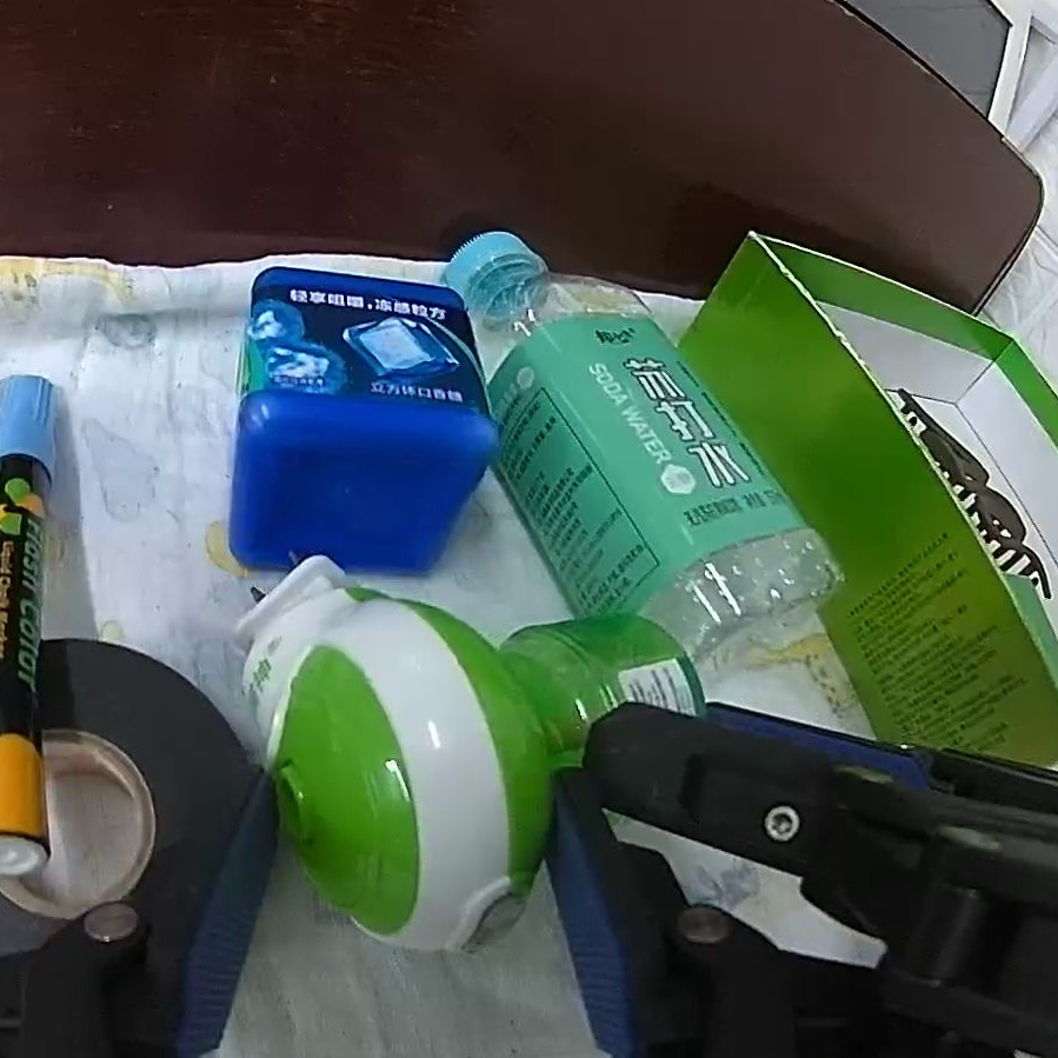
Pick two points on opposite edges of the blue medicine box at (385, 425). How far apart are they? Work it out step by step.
Physical size ≈ 5.2 cm
Edges: (238, 415), (497, 434)
Size in the image = √((497 - 238)² + (434 - 415)²) = 260 px
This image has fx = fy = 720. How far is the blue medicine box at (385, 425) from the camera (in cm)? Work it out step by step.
Distance = focal length × physical size / size in the image = 720 × 5.2 / 260 = 14.4 cm
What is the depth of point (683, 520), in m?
0.148
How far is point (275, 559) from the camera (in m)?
0.169
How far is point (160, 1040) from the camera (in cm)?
6.1
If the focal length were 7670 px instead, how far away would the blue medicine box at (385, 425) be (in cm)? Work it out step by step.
Distance = focal length × physical size / size in the image = 7670 × 5.2 / 260 = 153.4 cm
